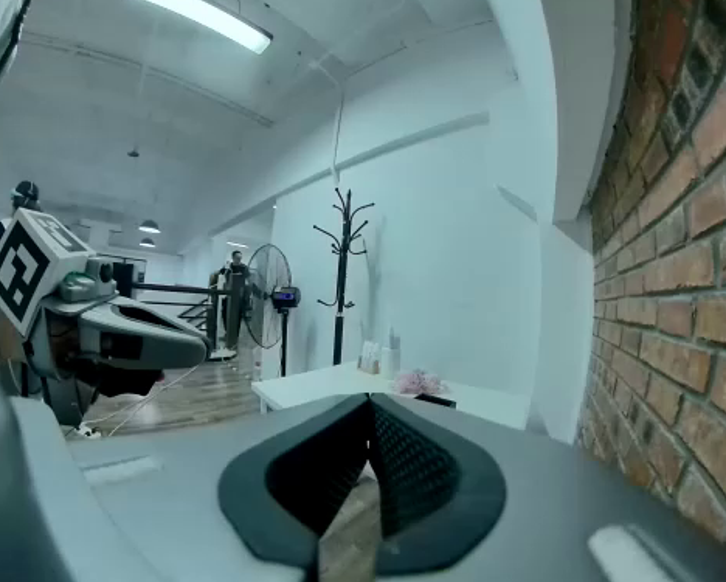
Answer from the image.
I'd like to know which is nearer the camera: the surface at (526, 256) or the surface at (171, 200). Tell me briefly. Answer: The surface at (526, 256) is closer to the camera.
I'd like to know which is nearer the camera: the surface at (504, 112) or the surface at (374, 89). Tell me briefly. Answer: The surface at (504, 112) is closer to the camera.
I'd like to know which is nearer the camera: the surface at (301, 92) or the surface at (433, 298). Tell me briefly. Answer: The surface at (433, 298) is closer to the camera.
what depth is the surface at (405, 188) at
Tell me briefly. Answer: Around 1.36 meters.
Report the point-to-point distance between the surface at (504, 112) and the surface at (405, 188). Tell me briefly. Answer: ~0.70 meters
